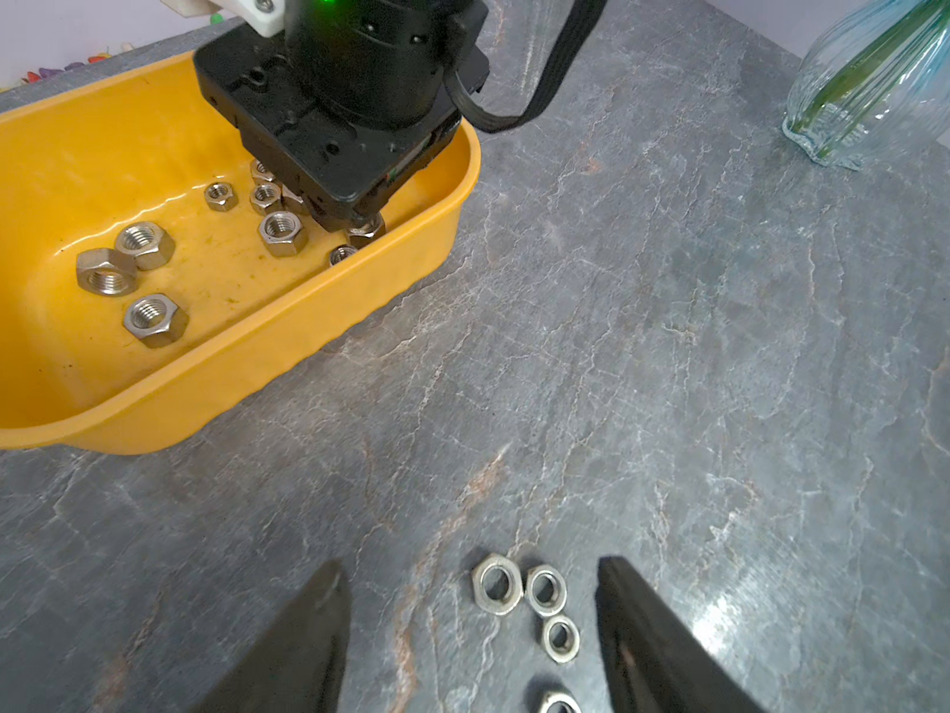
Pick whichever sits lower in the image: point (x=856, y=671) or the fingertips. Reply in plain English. In the image, point (x=856, y=671) appears lower than the fingertips.
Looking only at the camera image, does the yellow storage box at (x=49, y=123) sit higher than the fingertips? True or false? True.
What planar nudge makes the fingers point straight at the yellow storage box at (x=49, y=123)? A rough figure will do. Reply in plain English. Correction is 206 mm left and 93 mm up.
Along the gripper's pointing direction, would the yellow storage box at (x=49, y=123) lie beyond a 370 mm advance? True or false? False.
